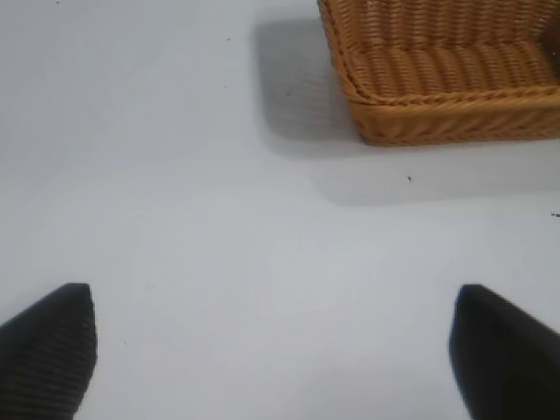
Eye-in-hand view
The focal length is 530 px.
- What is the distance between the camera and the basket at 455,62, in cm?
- 54.0 centimeters.
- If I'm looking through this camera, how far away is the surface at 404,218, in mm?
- 438 millimeters.
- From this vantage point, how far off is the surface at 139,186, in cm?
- 46.3 centimeters.
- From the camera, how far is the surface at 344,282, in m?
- 0.404 meters.
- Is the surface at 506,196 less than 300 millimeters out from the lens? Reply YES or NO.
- NO.
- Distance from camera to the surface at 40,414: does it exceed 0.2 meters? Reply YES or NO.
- NO.
